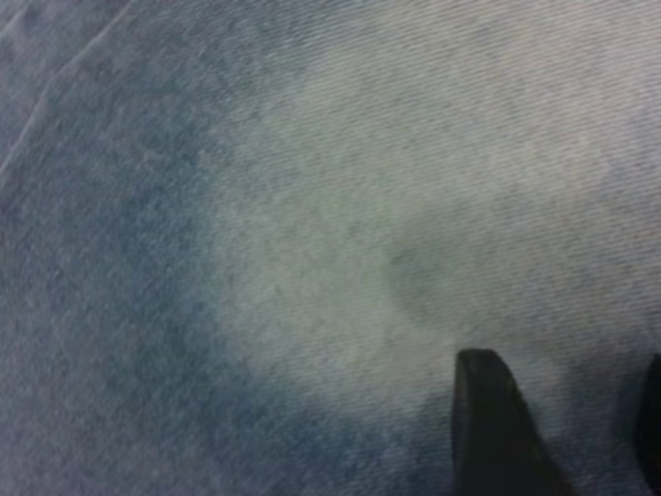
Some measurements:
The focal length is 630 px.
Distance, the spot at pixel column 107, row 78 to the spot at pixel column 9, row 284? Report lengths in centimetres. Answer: about 5.9 centimetres
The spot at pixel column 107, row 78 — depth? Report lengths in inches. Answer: about 6.4 inches
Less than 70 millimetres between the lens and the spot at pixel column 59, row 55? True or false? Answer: false
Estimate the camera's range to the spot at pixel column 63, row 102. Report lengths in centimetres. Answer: about 16.4 centimetres
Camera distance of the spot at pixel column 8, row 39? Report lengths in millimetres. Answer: about 165 millimetres
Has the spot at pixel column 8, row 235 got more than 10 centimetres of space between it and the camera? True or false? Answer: true
